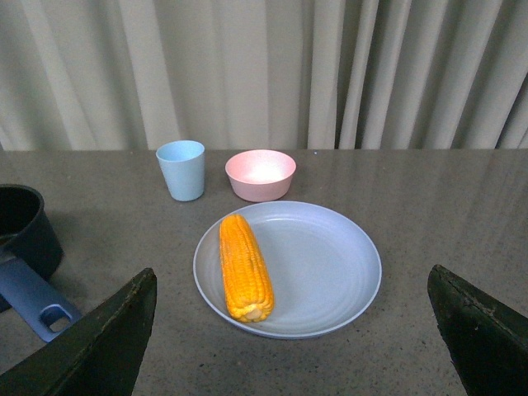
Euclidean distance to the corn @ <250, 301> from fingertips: 24.2 cm
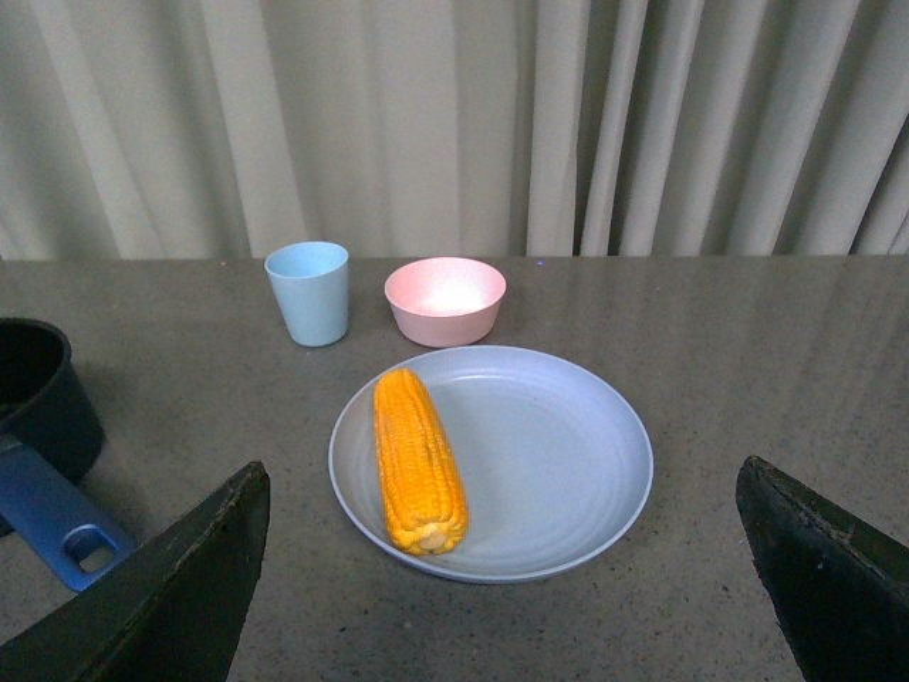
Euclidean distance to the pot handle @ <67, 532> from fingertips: 25.6 cm
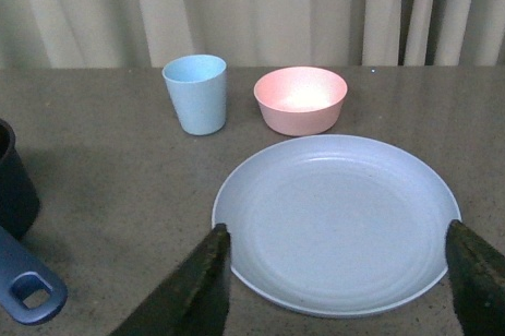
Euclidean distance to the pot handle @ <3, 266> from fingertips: 26.2 cm
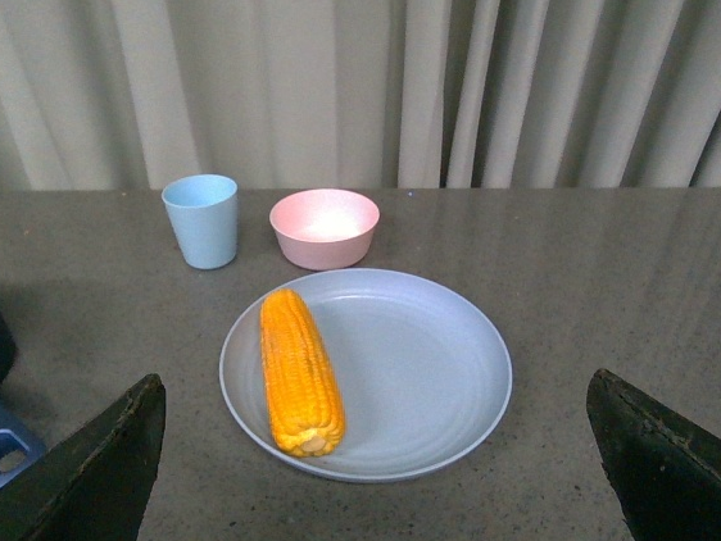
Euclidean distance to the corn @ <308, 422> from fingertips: 24.2 cm
